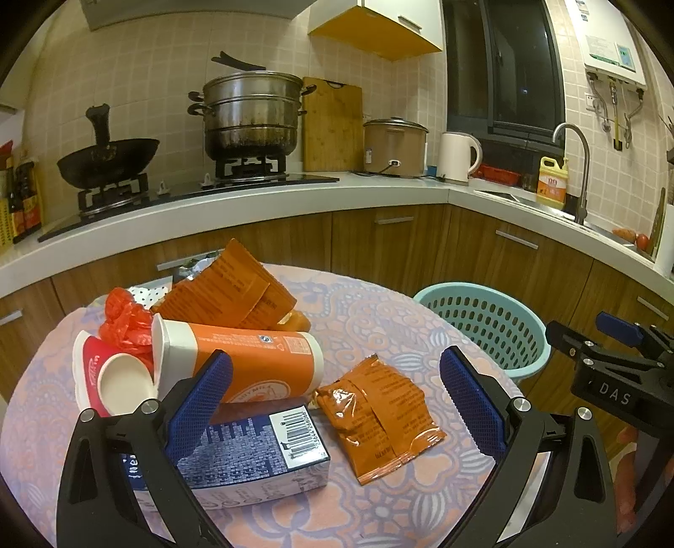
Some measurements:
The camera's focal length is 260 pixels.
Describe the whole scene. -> A kitchen with tiled walls and wooden cabinets has a pale counter running along the back, with a stove, pots and a sink. In front is a table with a patterned cover, cluttered with food packaging and cups. Dark gripper parts are visible in the foreground and at the right.
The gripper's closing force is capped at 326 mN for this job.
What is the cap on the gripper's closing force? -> The closing force is capped at 326 mN.
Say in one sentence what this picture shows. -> It shows a kitchen with a cloth-covered table in front, holding packets, paper cups and a box, with gripper jaws reaching in from the edge.
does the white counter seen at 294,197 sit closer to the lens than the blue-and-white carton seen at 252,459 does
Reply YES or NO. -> NO
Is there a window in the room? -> Yes, there is.
